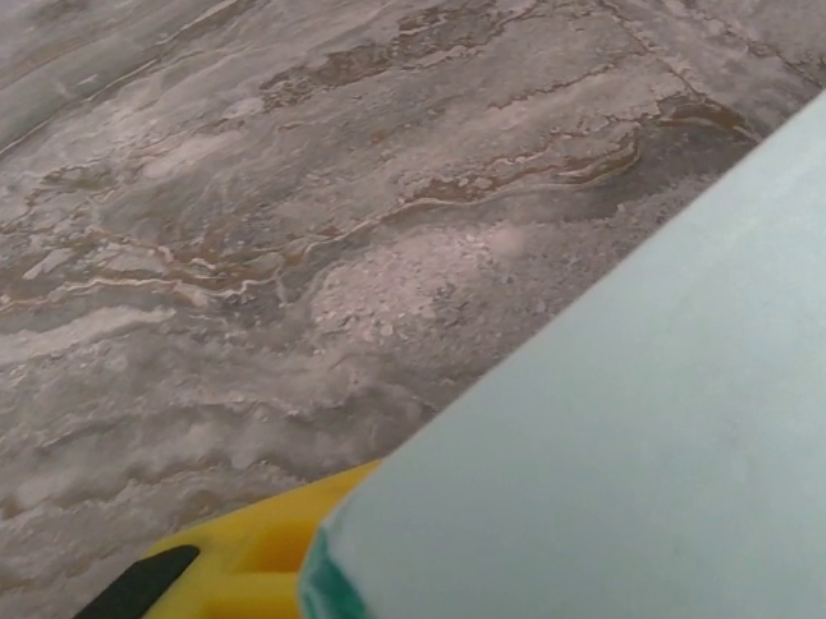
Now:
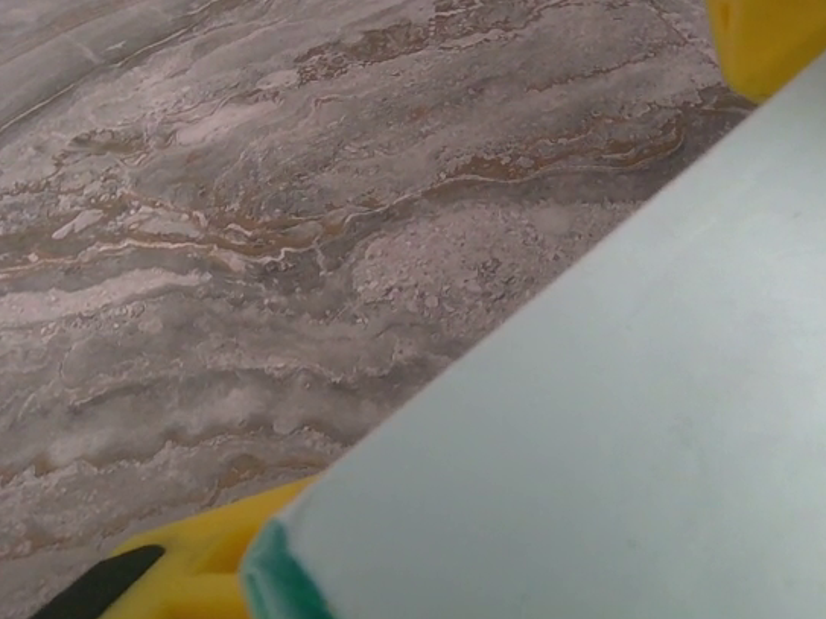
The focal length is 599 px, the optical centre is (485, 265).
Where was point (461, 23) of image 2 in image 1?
[424, 41]
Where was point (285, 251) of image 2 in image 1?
[246, 284]
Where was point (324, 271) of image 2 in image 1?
[284, 303]
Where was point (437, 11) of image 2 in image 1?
[401, 30]
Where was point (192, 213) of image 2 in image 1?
[158, 249]
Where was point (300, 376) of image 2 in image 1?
[258, 410]
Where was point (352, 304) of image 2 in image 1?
[309, 336]
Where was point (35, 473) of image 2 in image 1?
[4, 516]
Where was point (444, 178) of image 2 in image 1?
[403, 203]
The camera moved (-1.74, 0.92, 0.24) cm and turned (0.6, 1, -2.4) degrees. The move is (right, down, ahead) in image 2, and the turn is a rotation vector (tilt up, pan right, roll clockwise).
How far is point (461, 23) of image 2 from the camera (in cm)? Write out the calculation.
Match in image 1: (424, 41)
Lens distortion: small
Without the rotation = (424, 41) rotated by (-0.6, -1, 2.4) degrees = (423, 45)
Parallax in x = 423 - 461 = -38 px
Pixels from centre = 423 - 485 = -62 px
Depth = (focal length * move right - pixels from centre * move ahead) / parallax = (599 * (-1.74) - (-62) * 0.24) / (-38) = (-1042.26 - (-14.88)) / (-38) = -1027.38 / (-38) = 27.0 cm
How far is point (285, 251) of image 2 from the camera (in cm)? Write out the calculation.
Match in image 1: (246, 284)
Lens distortion: small
Without the rotation = (246, 284) rotated by (-0.6, -1, 2.4) degrees = (233, 280)
Parallax in x = 233 - 285 = -52 px
Pixels from centre = 233 - 485 = -252 px
Depth = (focal length * move right - pixels from centre * move ahead) / parallax = (599 * (-1.74) - (-252) * 0.24) / (-52) = (-1042.26 - (-60.48)) / (-52) = -981.78 / (-52) = 18.9 cm
